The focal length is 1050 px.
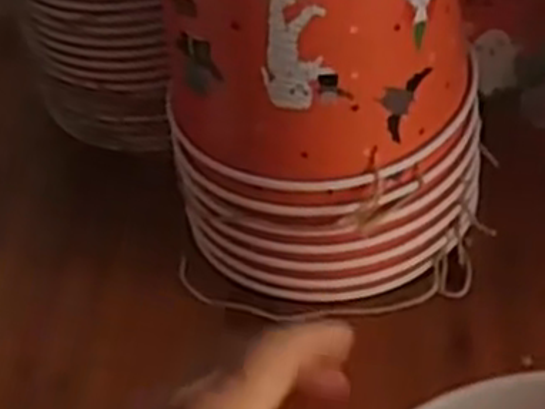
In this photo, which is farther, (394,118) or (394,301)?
(394,301)

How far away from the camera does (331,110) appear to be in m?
0.474

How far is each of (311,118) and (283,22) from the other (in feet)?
0.173

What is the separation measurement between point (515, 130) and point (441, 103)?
0.138m

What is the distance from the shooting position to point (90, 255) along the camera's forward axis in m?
0.602

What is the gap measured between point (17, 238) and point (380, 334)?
0.231 metres

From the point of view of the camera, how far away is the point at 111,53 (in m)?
0.614

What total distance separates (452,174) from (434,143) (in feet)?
0.104

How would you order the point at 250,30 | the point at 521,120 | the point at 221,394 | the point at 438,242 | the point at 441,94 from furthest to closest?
the point at 521,120 > the point at 438,242 > the point at 441,94 > the point at 250,30 > the point at 221,394

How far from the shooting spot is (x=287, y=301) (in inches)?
21.63

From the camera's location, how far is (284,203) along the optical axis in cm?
51.3

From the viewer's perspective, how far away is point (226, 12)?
0.455 meters

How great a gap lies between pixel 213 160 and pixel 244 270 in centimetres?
6.5

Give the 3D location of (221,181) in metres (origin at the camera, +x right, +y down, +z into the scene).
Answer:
(-0.025, -0.012, 0.527)

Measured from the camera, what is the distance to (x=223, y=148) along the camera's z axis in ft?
1.684

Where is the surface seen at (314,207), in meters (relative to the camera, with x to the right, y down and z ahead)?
(0.020, 0.001, 0.509)

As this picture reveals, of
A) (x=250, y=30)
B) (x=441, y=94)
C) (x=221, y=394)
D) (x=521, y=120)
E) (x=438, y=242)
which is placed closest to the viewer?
(x=221, y=394)

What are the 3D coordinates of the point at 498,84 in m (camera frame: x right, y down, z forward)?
(0.141, -0.074, 0.642)

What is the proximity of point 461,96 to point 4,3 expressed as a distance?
308mm

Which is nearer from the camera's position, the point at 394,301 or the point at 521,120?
the point at 394,301

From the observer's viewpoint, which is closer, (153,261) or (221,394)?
(221,394)

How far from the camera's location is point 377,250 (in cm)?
51.8

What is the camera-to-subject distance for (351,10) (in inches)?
17.47
